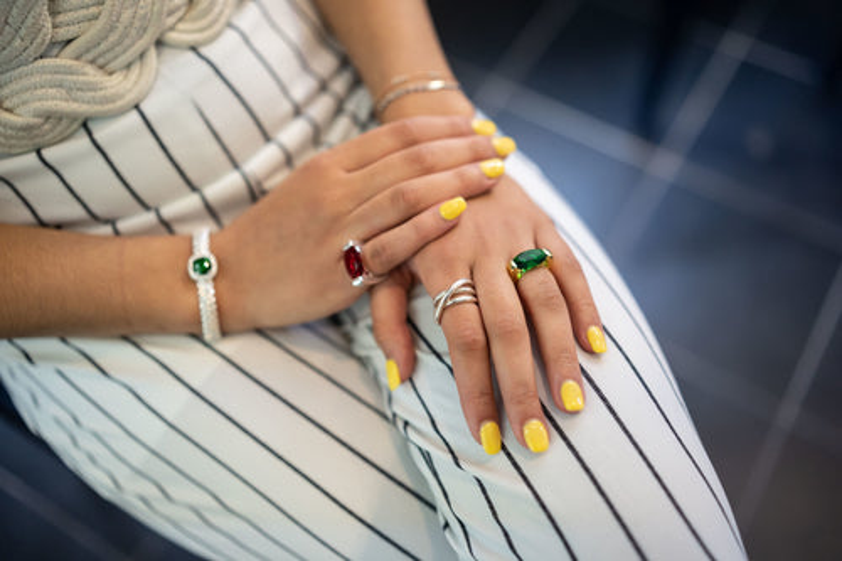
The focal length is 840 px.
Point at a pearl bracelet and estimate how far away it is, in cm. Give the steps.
Location: (204, 283)
Opposite edges: (199, 231), (211, 342)
Span in the image = √((211 - 199)² + (342 - 231)²) = 112 px
Physical span ≈ 5.6 cm
Distance = focal length × physical span / span in the image = 840 × 5.6 / 112 = 42.0 cm
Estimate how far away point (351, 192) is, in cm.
42.1
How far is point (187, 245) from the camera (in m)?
0.428
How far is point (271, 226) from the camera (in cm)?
42.4
